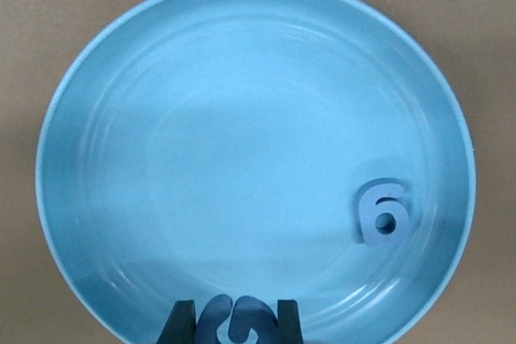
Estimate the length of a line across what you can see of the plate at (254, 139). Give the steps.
Physical size ≈ 19.0 cm
Edge pixels: (39, 145), (474, 185)
Size in the image = sqrt((474 - 39)^2 + (185 - 145)^2) = 437 px
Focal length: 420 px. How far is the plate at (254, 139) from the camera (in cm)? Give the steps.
Distance = focal length * physical size / size in the image = 420 * 19.0 / 437 = 18.3 cm
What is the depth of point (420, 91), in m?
0.18
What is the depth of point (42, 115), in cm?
20.5
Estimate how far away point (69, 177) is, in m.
0.20
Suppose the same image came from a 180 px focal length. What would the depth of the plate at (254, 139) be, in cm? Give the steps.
Distance = focal length * physical size / size in the image = 180 * 19.0 / 437 = 7.8 cm
